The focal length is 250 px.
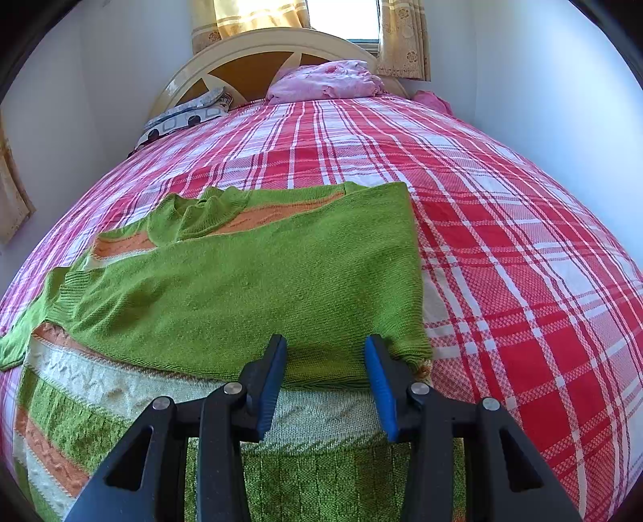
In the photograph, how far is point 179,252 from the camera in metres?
0.19

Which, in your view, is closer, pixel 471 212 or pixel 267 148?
pixel 471 212

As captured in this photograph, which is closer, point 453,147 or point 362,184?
point 362,184

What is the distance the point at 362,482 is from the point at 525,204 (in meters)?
0.31

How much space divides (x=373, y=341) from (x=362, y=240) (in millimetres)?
77

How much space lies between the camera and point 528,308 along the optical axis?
12.1 cm

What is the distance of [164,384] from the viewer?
11.4cm

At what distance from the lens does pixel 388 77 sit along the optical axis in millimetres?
1157

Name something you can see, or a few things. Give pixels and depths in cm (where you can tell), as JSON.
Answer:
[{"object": "patterned pillow", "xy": [184, 116], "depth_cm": 101.1}, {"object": "pink pillow", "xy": [329, 80], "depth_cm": 90.7}, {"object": "cream headboard", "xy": [249, 52]}, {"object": "green knitted sweater", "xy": [240, 281], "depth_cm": 15.8}]

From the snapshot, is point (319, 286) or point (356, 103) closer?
point (319, 286)

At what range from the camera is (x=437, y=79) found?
3.919 ft

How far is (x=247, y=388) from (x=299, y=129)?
1.749ft

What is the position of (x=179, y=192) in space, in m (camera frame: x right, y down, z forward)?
(-0.215, -0.124, 0.307)

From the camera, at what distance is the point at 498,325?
0.387 ft

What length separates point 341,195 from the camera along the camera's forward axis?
21.9 centimetres

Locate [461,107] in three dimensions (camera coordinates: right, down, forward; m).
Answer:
(1.060, -1.293, 1.336)

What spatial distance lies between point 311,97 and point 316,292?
1157mm

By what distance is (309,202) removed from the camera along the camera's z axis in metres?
0.22
